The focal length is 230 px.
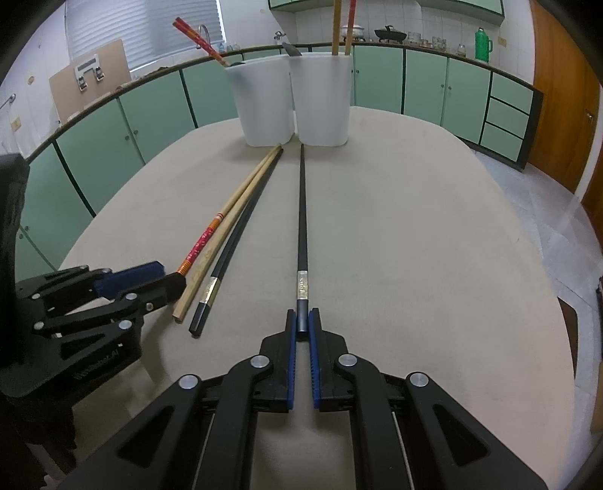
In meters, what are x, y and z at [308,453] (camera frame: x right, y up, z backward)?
(0.003, -0.088, -0.075)

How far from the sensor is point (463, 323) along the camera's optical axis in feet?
0.34

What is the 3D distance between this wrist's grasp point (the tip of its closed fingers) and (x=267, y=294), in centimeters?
2.6

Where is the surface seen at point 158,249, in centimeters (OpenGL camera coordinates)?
(-12.4, 0.6, -17.3)

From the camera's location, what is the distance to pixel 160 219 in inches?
7.95

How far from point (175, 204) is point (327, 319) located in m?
0.20

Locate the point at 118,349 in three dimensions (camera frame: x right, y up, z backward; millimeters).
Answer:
(-74, -37, -65)

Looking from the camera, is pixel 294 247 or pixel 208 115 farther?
pixel 208 115

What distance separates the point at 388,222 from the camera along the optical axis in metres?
0.16

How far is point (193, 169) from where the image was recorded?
0.880ft

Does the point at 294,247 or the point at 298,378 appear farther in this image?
the point at 294,247

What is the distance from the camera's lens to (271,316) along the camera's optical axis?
12.5 cm

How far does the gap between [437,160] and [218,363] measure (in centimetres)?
29.4

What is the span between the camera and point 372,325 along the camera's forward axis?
115 millimetres

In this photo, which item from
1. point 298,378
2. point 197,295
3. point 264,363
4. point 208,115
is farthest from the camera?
point 208,115

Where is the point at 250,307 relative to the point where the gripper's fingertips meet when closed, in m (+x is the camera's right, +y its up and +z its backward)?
(-0.031, 0.007, 0.000)

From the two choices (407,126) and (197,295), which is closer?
(197,295)

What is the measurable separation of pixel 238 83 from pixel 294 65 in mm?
69

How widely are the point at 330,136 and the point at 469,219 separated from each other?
0.605 feet

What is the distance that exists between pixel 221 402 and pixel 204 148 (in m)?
0.36

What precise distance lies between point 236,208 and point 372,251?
11.7 centimetres

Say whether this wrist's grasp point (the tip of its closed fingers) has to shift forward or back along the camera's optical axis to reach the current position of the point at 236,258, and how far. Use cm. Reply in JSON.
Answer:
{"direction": "forward", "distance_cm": 2.7}

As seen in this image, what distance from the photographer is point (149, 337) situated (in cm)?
11.9

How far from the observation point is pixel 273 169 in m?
0.23

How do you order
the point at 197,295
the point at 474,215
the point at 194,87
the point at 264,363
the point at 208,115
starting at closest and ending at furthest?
1. the point at 264,363
2. the point at 197,295
3. the point at 474,215
4. the point at 194,87
5. the point at 208,115

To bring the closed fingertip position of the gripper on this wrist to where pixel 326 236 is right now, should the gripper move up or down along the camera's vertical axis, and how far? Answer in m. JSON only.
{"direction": "up", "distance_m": 0.051}

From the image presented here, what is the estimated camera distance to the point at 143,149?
102.4 cm
